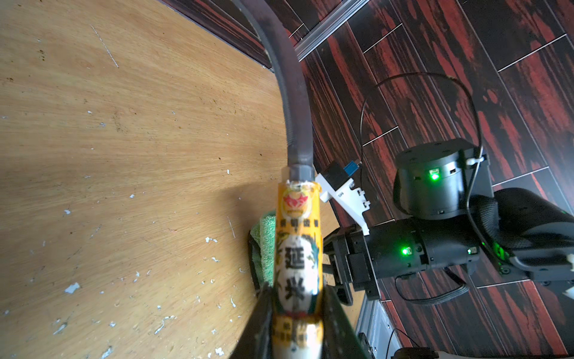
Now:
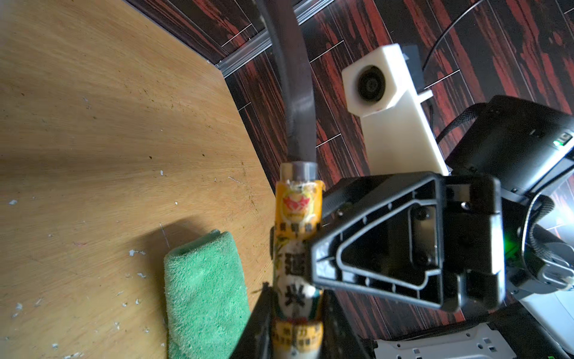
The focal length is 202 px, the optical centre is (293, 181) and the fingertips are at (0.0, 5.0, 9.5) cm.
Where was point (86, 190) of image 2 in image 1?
[176, 187]
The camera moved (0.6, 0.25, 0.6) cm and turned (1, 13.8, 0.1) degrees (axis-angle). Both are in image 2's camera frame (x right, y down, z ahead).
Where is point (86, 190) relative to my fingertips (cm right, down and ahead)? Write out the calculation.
In image 1: (176, 187)
Lens distortion: small, but non-square pixels can throw off triangulation
Depth by eye ~ 20.0 cm
Right of the camera ~ -20.7 cm
Down from the camera ~ 0.8 cm
From the fingertips = (right, down, depth) - fingertips = (-20.7, 0.8, 20.0) - (0.0, 5.0, 9.5) = (-20.7, -4.2, 10.5) cm
Between the fingers? no
